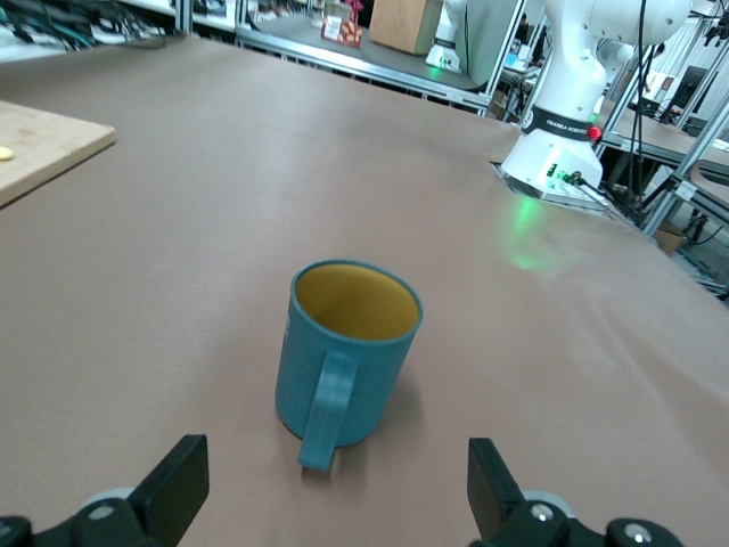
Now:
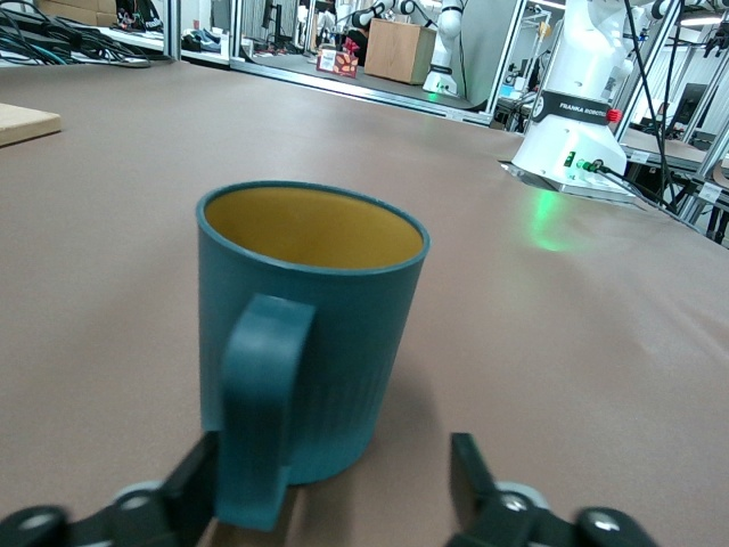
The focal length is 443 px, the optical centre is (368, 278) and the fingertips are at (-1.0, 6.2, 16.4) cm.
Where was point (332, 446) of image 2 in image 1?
[357, 426]
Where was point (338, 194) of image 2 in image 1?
[369, 269]
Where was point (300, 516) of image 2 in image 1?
[338, 464]
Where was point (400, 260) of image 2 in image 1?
[405, 330]
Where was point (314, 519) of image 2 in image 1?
[346, 465]
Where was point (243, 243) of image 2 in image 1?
[316, 315]
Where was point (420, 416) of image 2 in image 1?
[410, 405]
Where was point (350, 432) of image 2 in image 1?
[368, 419]
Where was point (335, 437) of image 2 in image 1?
[359, 421]
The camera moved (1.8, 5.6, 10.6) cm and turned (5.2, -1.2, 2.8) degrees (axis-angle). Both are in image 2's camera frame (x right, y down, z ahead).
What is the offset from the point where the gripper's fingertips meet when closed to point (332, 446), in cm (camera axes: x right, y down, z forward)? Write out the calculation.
In image 1: (357, 426)
Lens distortion: small
Corrected for the turn = (357, 426) rotated by (-5.2, 1.2, -2.8) degrees = (375, 472)
Shift in x = 375 − 332 = 43 px
Pixels from centre = 375 − 368 = 7 px
Depth = (focal length × move right − pixels from centre × move ahead) ÷ shift = (443 × 1.8 − 7 × 10.6) ÷ 43 = (797.4 − 74.2) ÷ 43 = 723.2 ÷ 43 = 16.8 cm
Right of the camera = (x − centre x) × depth ÷ focal length = (332 − 368) × 16.8 ÷ 443 = -1.4 cm
Down from the camera = (y − centre y) × depth ÷ focal length = (446 − 278) × 16.8 ÷ 443 = 6.4 cm
Offset = (right, down, depth) − fingertips = (-1.4, 6.4, 16.8) − (-1.0, 6.2, 16.4) = (-0.4, 0.2, 0.4) cm
Between the fingers? yes
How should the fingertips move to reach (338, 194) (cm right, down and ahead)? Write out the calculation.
In image 1: (369, 269)
Lens distortion: small
Corrected for the turn = (369, 269) rotated by (-5.2, 1.2, -2.8) degrees = (379, 309)
Shift in y = 309 − 194 = 115 px
Pixels from centre = 309 − 278 = 31 px
Depth = (focal length × move down − pixels from centre × move ahead) ÷ shift = (443 × 5.6 − 31 × 10.6) ÷ 115 = (2480.8 − 328.6) ÷ 115 = 2152.2 ÷ 115 = 18.7 cm
Right of the camera = (x − centre x) × depth ÷ focal length = (338 − 368) × 18.7 ÷ 443 = -1.3 cm
Down from the camera = (y − centre y) × depth ÷ focal length = (194 − 278) × 18.7 ÷ 443 = -3.5 cm
Offset = (right, down, depth) − fingertips = (-1.3, -3.5, 18.7) − (-1.0, 6.2, 16.4) = (-0.3, -9.7, 2.3) cm
Between the fingers? no
